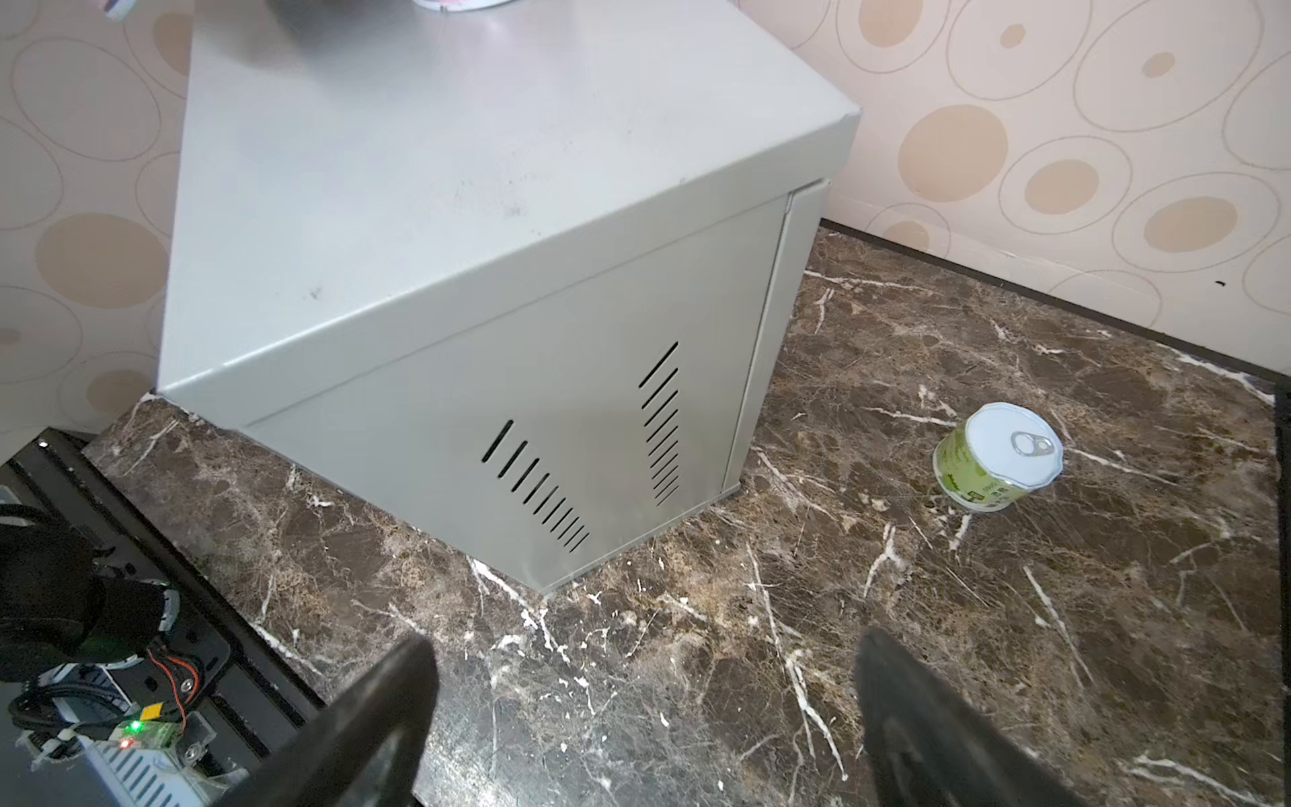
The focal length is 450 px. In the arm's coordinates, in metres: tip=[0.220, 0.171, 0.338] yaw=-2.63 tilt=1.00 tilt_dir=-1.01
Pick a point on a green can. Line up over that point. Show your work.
Green can: at (997, 458)
Where the gripper would land: (672, 676)
Offset right in the image: about 0.283 m
Offset up in the image: about 0.147 m
Image right, in the arm's axes = (cos(yaw), sin(yaw)) = (cos(-2.63), sin(-2.63)) = (-0.872, -0.490)
Image up, in the arm's axes = (-sin(yaw), cos(yaw)) = (0.490, -0.872)
Move = offset right * image right + offset up * image up = 0.283 * (-0.872, -0.490) + 0.147 * (0.490, -0.872) = (-0.175, -0.267) m
Goal = tip + move = (0.220, 0.171) + (-0.175, -0.267) = (0.045, -0.096) m
Distance to move = sqrt((-0.175)^2 + (-0.267)^2) = 0.319 m
Already lined up (within 0.02 m)? 0.319 >= 0.02, so no
